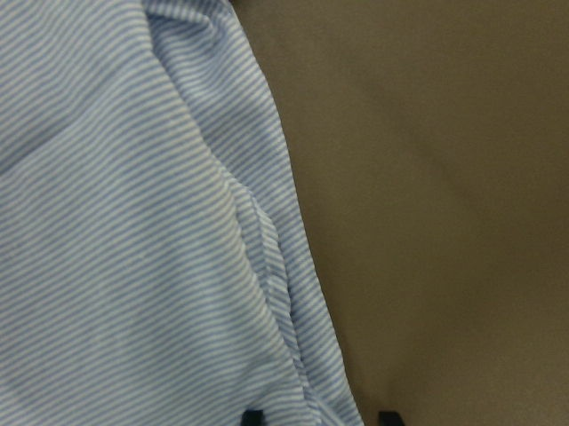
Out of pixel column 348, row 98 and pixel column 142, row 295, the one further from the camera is pixel column 348, row 98.
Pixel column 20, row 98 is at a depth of thirteen centimetres.
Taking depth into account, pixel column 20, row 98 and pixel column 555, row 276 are twenty centimetres apart.
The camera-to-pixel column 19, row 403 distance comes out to fifteen centimetres.
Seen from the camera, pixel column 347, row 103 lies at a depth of sixteen centimetres.
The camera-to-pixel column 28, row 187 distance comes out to fourteen centimetres.
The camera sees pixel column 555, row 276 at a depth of fifteen centimetres.
